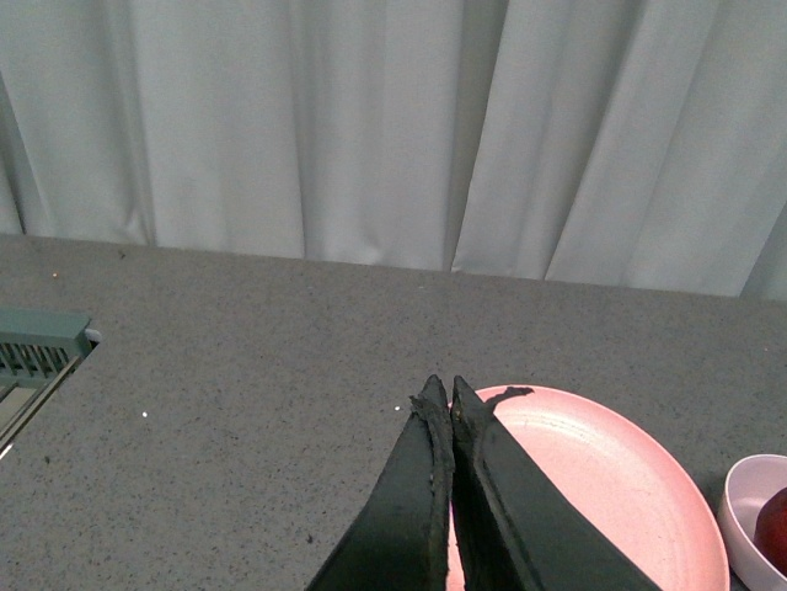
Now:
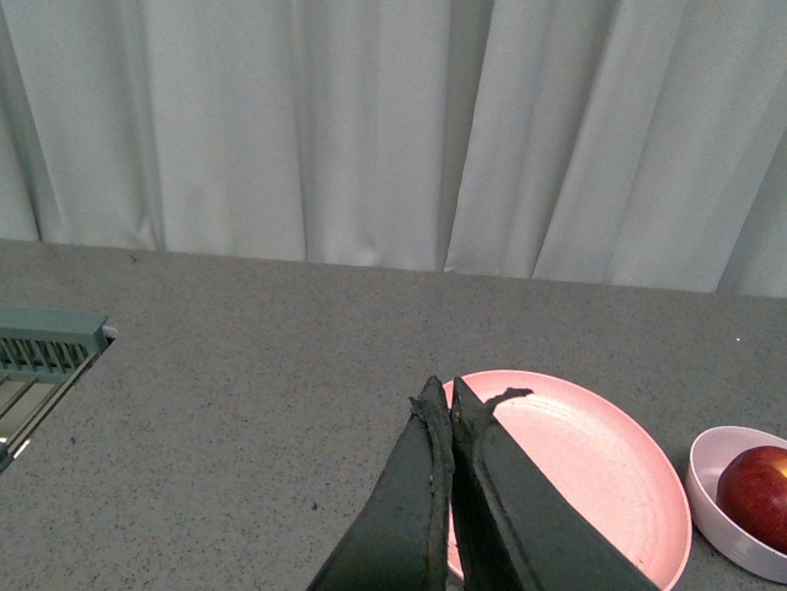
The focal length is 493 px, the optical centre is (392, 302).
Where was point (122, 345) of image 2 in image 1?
[106, 350]
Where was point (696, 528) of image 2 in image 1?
[731, 569]
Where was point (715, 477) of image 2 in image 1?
[751, 510]
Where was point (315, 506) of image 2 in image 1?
[310, 539]
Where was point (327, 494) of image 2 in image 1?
[324, 524]
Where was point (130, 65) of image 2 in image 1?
[116, 46]
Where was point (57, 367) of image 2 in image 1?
[38, 371]
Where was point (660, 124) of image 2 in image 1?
[690, 117]
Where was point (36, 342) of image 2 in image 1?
[15, 346]
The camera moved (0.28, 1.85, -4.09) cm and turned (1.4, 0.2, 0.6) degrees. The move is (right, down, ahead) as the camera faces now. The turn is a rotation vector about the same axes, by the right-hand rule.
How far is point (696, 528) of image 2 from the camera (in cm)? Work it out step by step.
In image 1: (731, 569)
Lens distortion: small
Corrected for the turn = (731, 569) rotated by (-1.4, -0.2, -0.6) degrees = (736, 580)
Parallax in y = 580 - 528 = 52 px
Pixels from centre = 580 - 302 = 278 px
Depth = (focal length * move down - pixels from centre * move ahead) / parallax = (493 * 1.85 - 278 * (-4.09)) / 52 = (912.05 - (-1137.02)) / 52 = 2049.07 / 52 = 39.4 cm
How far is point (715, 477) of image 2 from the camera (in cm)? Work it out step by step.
In image 1: (751, 510)
Lens distortion: small
Corrected for the turn = (751, 510) rotated by (-1.4, -0.2, -0.6) degrees = (754, 520)
Parallax in y = 520 - 477 = 43 px
Pixels from centre = 520 - 302 = 218 px
Depth = (focal length * move down - pixels from centre * move ahead) / parallax = (493 * 1.85 - 218 * (-4.09)) / 43 = (912.05 - (-891.62)) / 43 = 1803.67 / 43 = 41.9 cm
